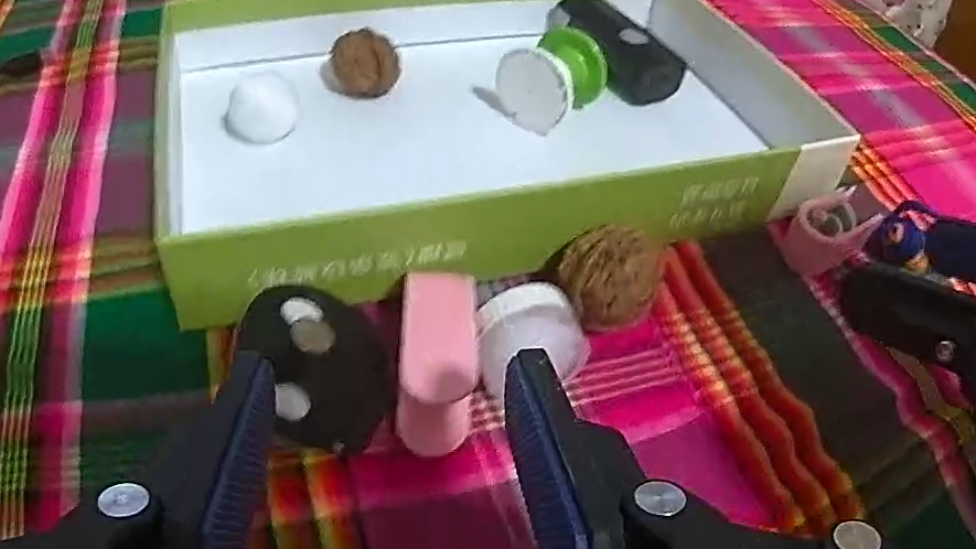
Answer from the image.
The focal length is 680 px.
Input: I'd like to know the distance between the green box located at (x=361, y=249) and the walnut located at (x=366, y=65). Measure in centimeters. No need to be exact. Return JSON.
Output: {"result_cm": 11}
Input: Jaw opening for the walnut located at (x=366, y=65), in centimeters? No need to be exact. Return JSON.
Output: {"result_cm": 3}
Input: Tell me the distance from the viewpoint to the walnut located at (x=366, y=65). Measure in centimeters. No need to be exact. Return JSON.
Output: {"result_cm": 26}
